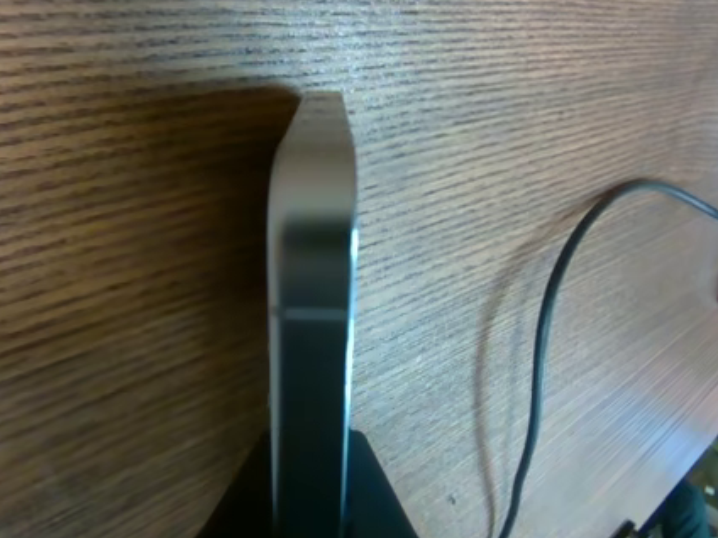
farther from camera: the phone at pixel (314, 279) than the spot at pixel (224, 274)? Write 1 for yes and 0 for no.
0
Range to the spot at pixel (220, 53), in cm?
Depth: 9.2 centimetres.
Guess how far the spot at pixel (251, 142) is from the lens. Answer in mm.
101 millimetres or so.
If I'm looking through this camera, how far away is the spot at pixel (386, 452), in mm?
Close to 175 millimetres.
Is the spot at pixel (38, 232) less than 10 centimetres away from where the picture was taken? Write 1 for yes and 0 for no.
1
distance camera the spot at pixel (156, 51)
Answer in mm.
Roughly 84 millimetres.
